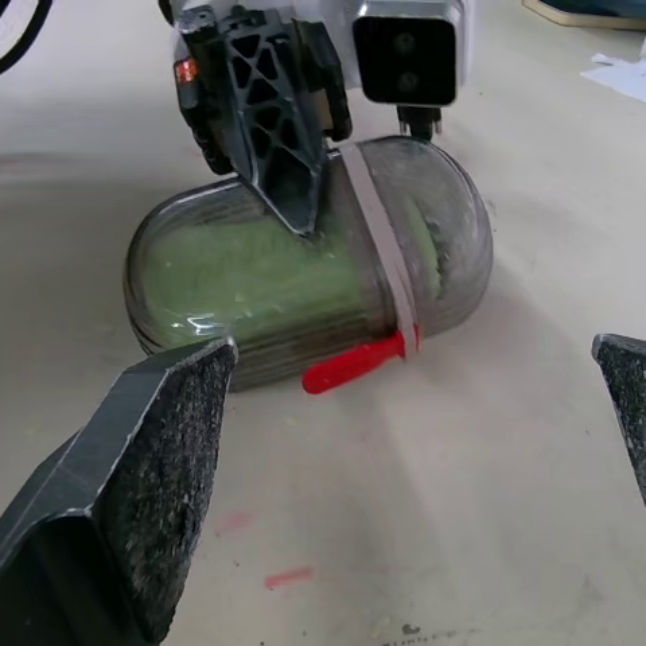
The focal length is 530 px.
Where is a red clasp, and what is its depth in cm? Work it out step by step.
Position in the image: (353, 365)
Edges: (304, 385), (404, 342)
Size in pixels = sqrt((404 - 304)^2 + (385 - 342)^2) = 109 px
Actual size ≈ 3.3 cm
Depth = focal length * actual size / size in pixels = 530 * 3.3 / 109 = 16.0 cm
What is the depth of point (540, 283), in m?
0.235
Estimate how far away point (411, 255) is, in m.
0.156
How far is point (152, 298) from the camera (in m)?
0.151
